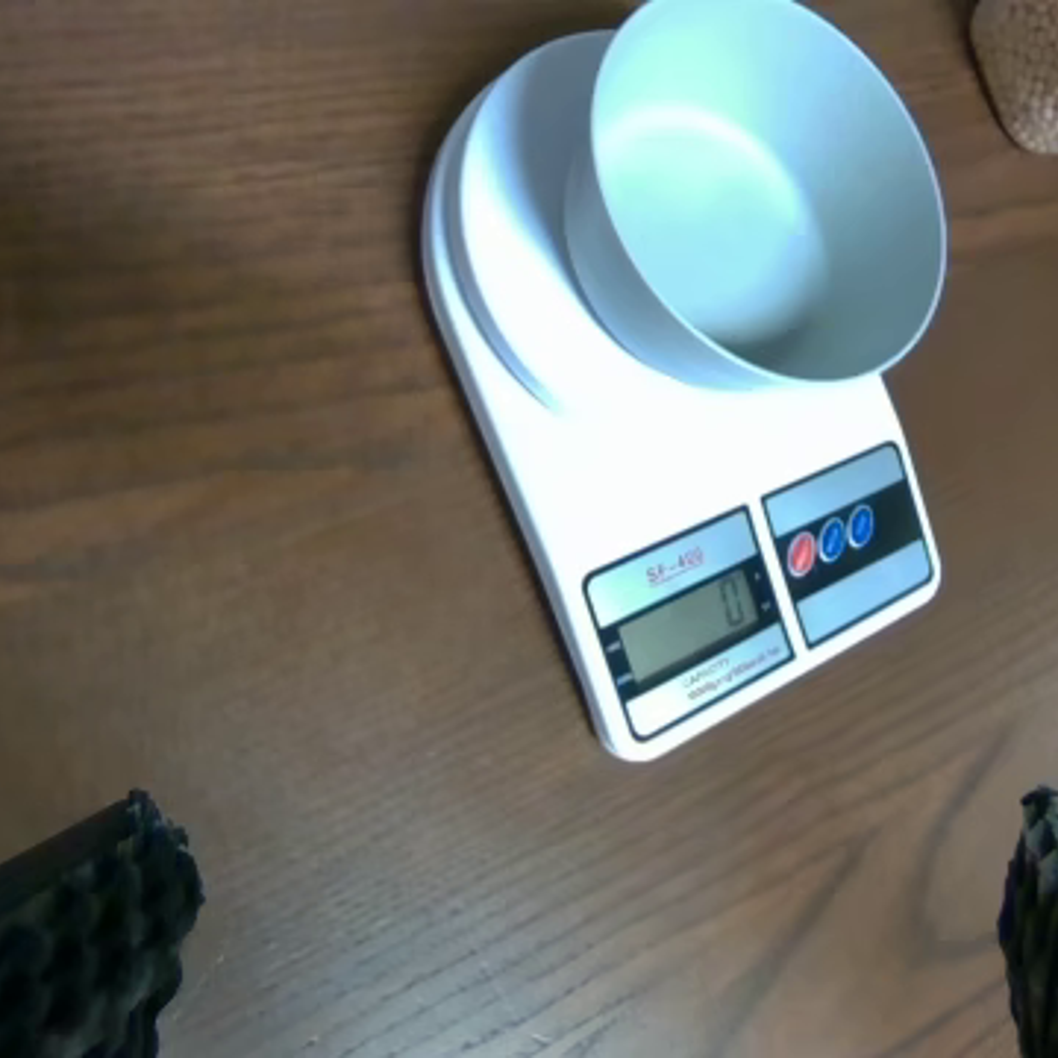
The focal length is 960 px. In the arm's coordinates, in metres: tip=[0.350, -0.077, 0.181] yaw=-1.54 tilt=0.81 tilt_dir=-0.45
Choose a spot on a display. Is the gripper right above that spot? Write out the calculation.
Display: pixel (706, 615)
Spot straight below the gripper: (297, 800)
Error right in the image ≈ 0.120 m
Error up in the image ≈ 0.057 m
Image right, in the arm's axes = (cos(yaw), sin(yaw)) = (cos(-1.54), sin(-1.54)) = (0.031, -1.000)
Image up, in the arm's axes = (-sin(yaw), cos(yaw)) = (1.000, 0.031)
Move = error right * image right + error up * image up = 0.120 * (0.031, -1.000) + 0.057 * (1.000, 0.031) = (0.061, -0.118) m
Target = tip + move = (0.350, -0.077) + (0.061, -0.118) = (0.411, -0.195) m
Distance to move = sqrt(0.061^2 + (-0.118)^2) = 0.133 m
Lined up (within 0.02 m)? 0.133 >= 0.02, so no
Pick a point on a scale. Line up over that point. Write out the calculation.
Scale: pixel (721, 509)
Spot straight below the gripper: (297, 800)
Error right in the image ≈ 0.123 m
Error up in the image ≈ 0.092 m
Image right, in the arm's axes = (cos(yaw), sin(yaw)) = (cos(-1.54), sin(-1.54)) = (0.031, -1.000)
Image up, in the arm's axes = (-sin(yaw), cos(yaw)) = (1.000, 0.031)
Move = error right * image right + error up * image up = 0.123 * (0.031, -1.000) + 0.092 * (1.000, 0.031) = (0.096, -0.120) m
Target = tip + move = (0.350, -0.077) + (0.096, -0.120) = (0.446, -0.197) m
Distance to move = sqrt(0.096^2 + (-0.120)^2) = 0.154 m
Lined up before moving (within 0.02 m)? 0.154 >= 0.02, so no
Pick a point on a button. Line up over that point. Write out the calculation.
Button: pixel (806, 542)
Spot straight below the gripper: (297, 800)
Error right in the image ≈ 0.160 m
Error up in the image ≈ 0.086 m
Image right, in the arm's axes = (cos(yaw), sin(yaw)) = (cos(-1.54), sin(-1.54)) = (0.031, -1.000)
Image up, in the arm's axes = (-sin(yaw), cos(yaw)) = (1.000, 0.031)
Move = error right * image right + error up * image up = 0.160 * (0.031, -1.000) + 0.086 * (1.000, 0.031) = (0.091, -0.157) m
Target = tip + move = (0.350, -0.077) + (0.091, -0.157) = (0.441, -0.234) m
Distance to move = sqrt(0.091^2 + (-0.157)^2) = 0.181 m
Lined up before moving (within 0.02 m)? 0.181 >= 0.02, so no
